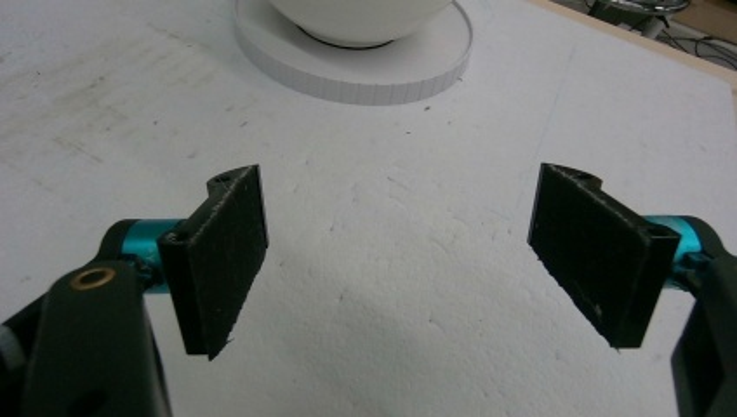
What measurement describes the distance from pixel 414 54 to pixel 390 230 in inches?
5.12

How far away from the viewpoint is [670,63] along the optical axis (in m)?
0.315

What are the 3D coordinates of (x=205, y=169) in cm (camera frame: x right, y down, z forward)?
(-7.9, -1.9, 18.4)

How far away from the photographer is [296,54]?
0.743 ft

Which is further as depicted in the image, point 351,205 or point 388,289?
point 351,205

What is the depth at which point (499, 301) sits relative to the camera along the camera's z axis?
0.164 m

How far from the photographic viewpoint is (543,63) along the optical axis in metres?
0.286

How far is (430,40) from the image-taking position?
0.256m

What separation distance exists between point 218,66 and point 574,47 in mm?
275

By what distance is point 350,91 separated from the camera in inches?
8.72

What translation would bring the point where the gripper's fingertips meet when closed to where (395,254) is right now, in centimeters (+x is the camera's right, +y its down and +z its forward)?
(0.4, 1.4, 5.8)

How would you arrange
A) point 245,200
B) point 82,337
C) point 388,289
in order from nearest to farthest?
1. point 82,337
2. point 245,200
3. point 388,289

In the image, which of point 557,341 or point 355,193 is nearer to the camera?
point 557,341

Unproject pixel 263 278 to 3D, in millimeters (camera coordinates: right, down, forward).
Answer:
(-43, 29, 155)

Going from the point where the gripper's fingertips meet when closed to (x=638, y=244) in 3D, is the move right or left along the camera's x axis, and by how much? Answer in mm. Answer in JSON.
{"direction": "right", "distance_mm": 44}

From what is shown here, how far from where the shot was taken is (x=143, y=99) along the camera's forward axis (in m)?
0.205

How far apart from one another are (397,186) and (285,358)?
0.097m

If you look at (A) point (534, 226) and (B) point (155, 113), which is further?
(B) point (155, 113)

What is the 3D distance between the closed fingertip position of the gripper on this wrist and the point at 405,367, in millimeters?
62

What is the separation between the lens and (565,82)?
27.4 cm

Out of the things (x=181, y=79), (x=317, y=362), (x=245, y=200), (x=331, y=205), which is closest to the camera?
(x=245, y=200)

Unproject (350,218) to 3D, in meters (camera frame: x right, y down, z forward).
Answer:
(-0.008, 0.005, 0.179)

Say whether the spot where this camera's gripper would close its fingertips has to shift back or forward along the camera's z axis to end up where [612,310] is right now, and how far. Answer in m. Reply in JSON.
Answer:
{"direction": "back", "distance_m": 0.032}

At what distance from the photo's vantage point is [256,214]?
10.3cm

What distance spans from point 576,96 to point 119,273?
29.0cm

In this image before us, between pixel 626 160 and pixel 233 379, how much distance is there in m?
0.247

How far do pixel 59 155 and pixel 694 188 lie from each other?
1.133 feet
